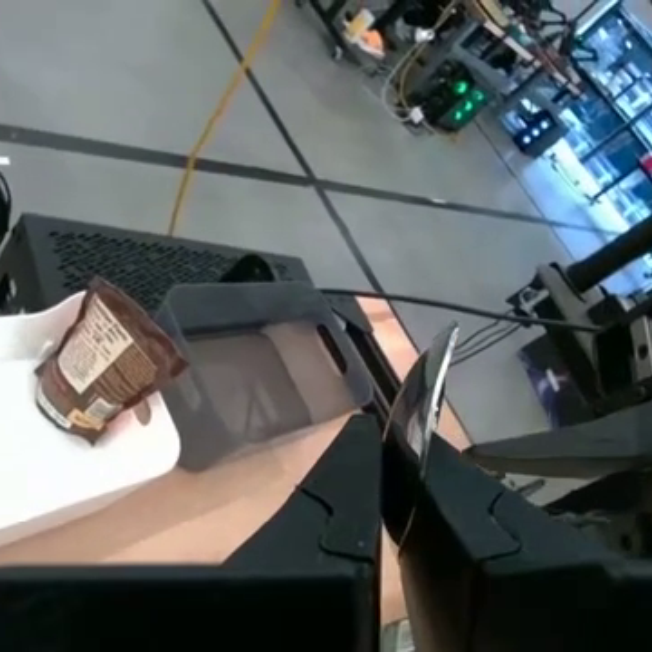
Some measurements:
**What would the coordinates of the packet be in the camera's reference frame (x right, y down, z forward), in centimetres?**
(-13.3, 1.8, 37.5)

